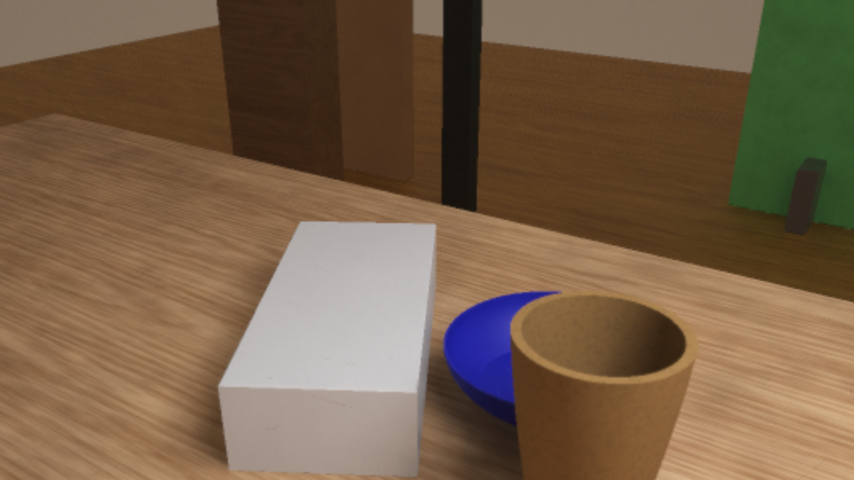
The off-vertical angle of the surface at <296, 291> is 90°.
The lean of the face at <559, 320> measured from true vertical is 4°.
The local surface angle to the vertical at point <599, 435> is 6°.
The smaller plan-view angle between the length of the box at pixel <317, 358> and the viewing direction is 3°.
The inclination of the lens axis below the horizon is 24°.
